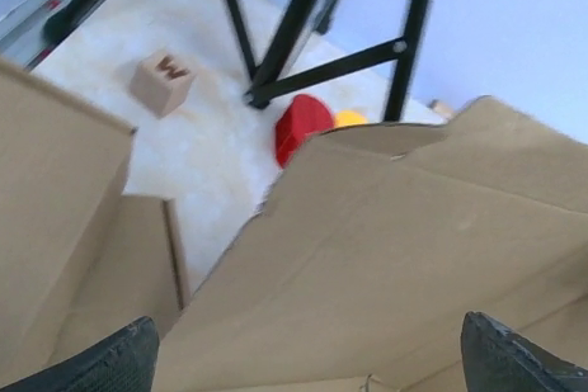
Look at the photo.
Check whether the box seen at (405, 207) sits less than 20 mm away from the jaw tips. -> Nope.
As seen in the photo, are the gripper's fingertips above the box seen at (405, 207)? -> Nope.
